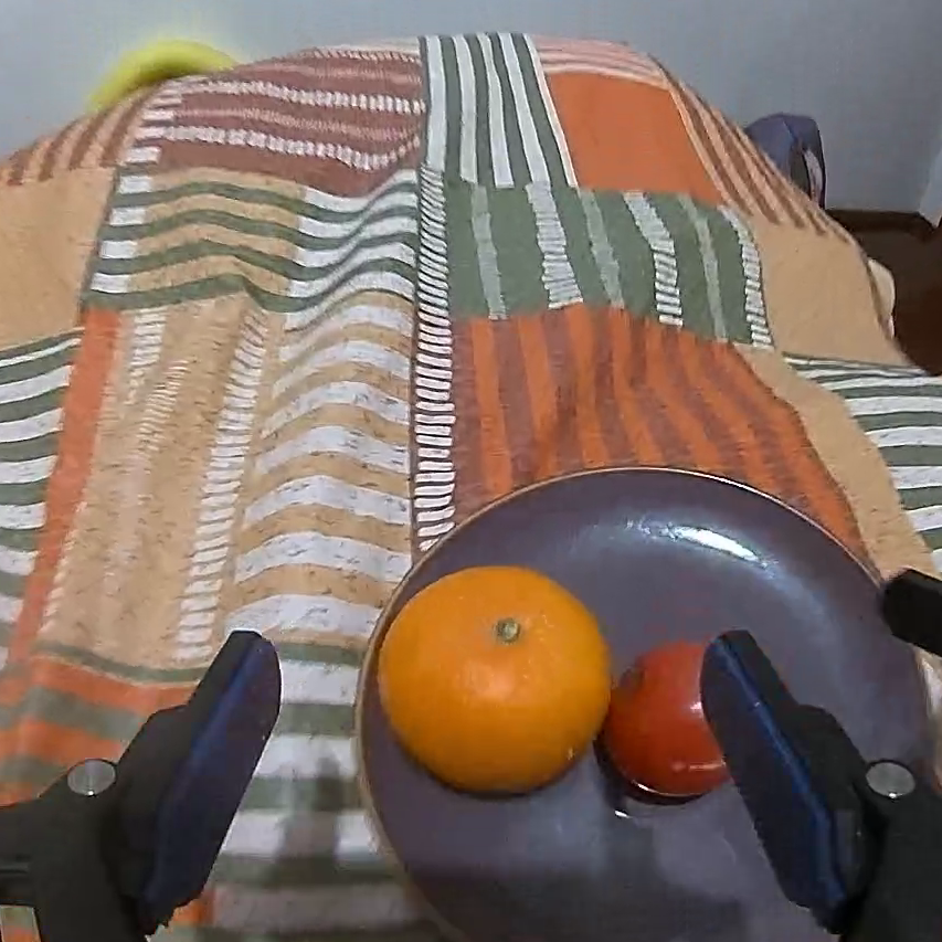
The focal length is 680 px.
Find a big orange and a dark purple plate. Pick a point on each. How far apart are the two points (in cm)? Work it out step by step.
Big orange: at (494, 665), depth ≈ 17.3 cm
Dark purple plate: at (580, 889), depth ≈ 17.4 cm
Offset in the image plane ≈ 7.9 cm
Depth offset = 17.4 − 17.3 = 0.1 cm
Straight-line distance = √(offset in the image plane² + depth offset²) = √(7.9² + 0.1²) = 7.9 cm
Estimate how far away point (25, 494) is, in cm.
25.5
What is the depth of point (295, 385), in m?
0.290
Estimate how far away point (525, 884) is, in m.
0.173
